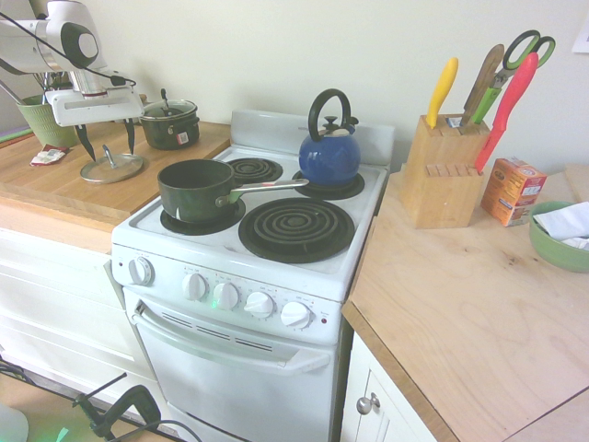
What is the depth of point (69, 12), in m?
0.726
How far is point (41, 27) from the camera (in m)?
0.680
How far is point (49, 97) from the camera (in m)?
0.823
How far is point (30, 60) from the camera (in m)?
0.698
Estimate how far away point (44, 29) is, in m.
0.679
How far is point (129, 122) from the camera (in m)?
0.905
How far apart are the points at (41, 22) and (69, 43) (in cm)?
6.3
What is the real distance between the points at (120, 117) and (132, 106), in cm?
4.1
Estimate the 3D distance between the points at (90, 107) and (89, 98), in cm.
2.6
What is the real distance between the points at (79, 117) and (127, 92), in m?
0.127
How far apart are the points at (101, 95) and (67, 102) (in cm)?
7.8
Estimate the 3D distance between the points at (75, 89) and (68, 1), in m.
0.176
